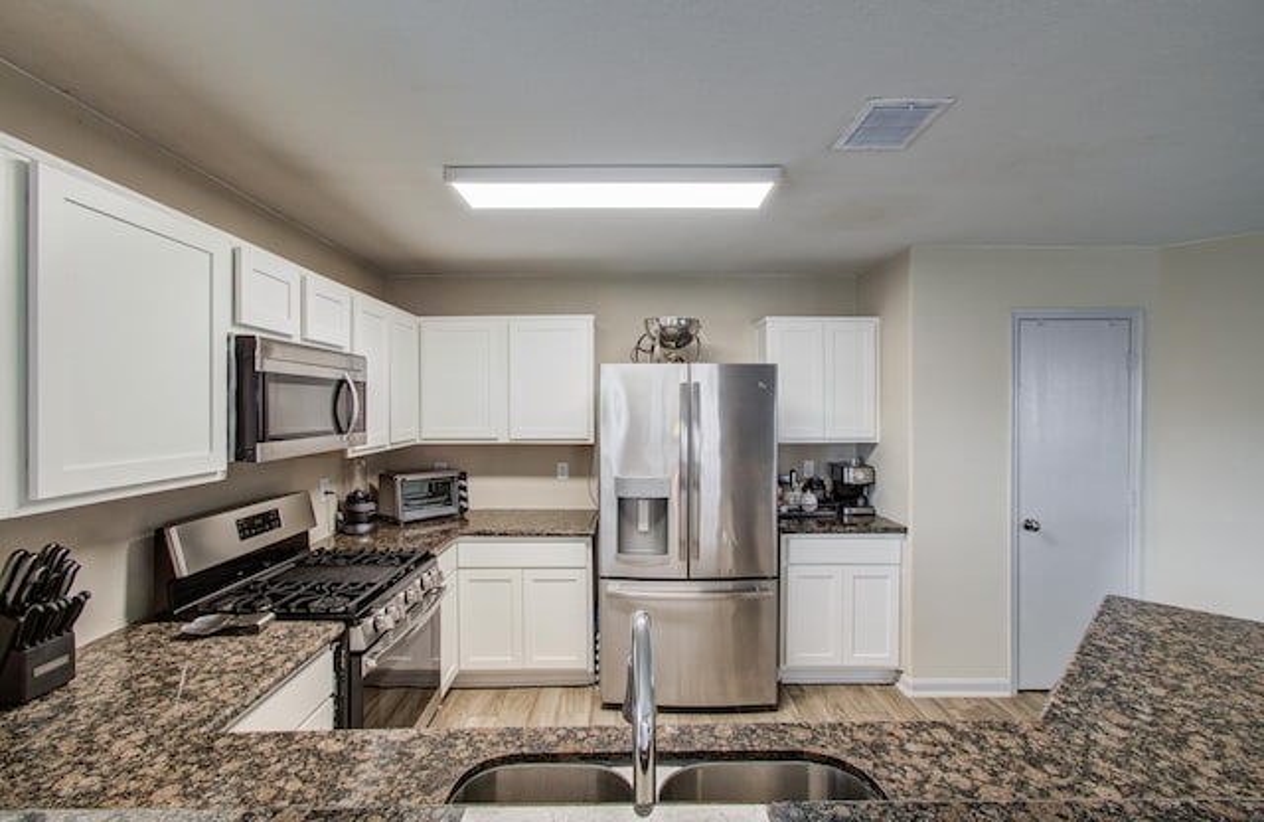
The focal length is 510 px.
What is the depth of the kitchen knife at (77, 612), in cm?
132.6
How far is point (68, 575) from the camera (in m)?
1.338
